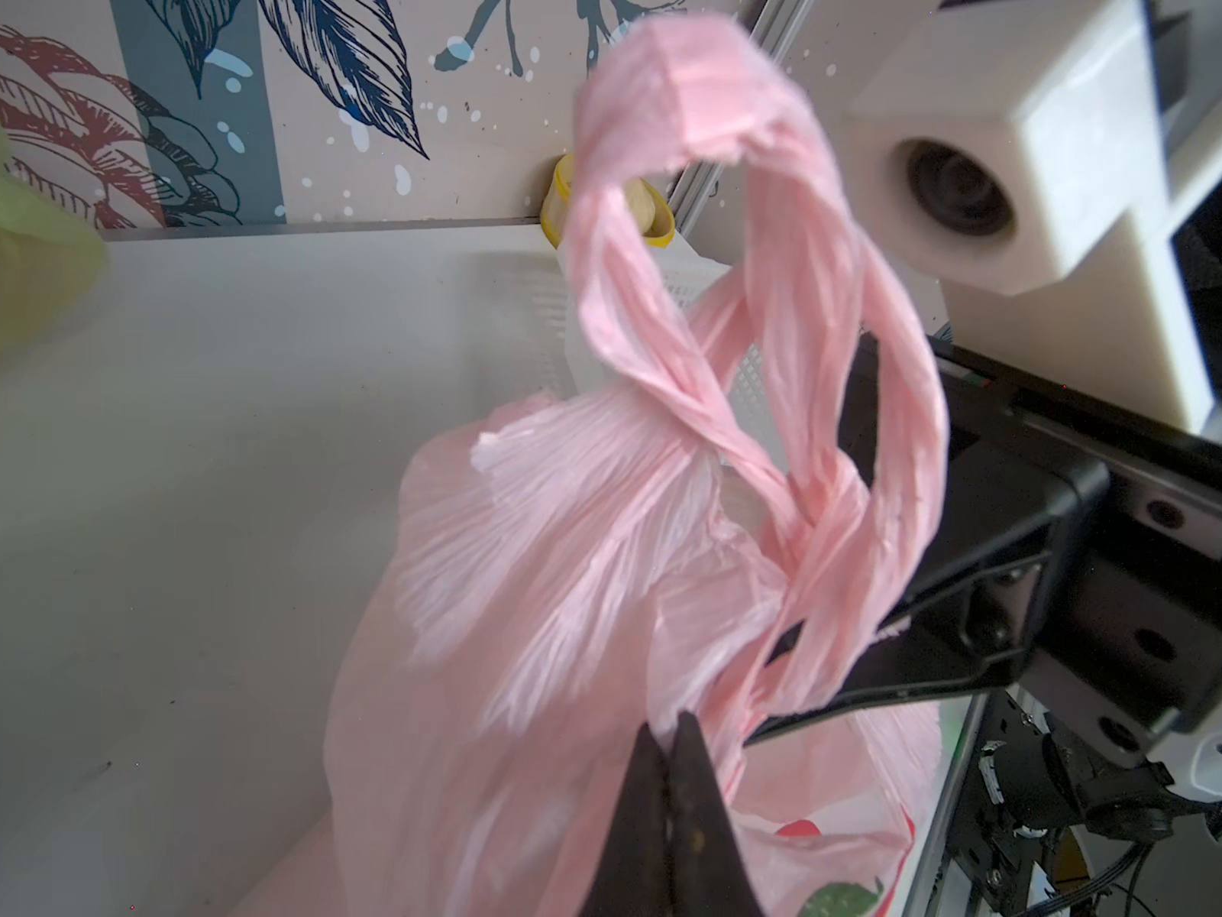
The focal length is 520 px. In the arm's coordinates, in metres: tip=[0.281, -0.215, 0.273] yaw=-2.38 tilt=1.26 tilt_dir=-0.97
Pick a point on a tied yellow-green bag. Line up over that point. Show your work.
Tied yellow-green bag: at (49, 269)
Spot straight below the gripper: (433, 883)
Offset right in the picture: about -0.250 m
Offset up in the picture: about 0.197 m
Picture right, in the arm's axes = (cos(yaw), sin(yaw)) = (cos(-2.38), sin(-2.38)) = (-0.724, -0.690)
Picture up, in the arm's axes = (-sin(yaw), cos(yaw)) = (0.690, -0.724)
Move = offset right * picture right + offset up * picture up = -0.250 * (-0.724, -0.690) + 0.197 * (0.690, -0.724) = (0.317, 0.030) m
Goal = tip + move = (0.281, -0.215) + (0.317, 0.030) = (0.598, -0.185) m
Length of the move = sqrt(0.317^2 + 0.030^2) = 0.318 m
Lined up before the move (within 0.02 m)? 0.318 >= 0.02, so no
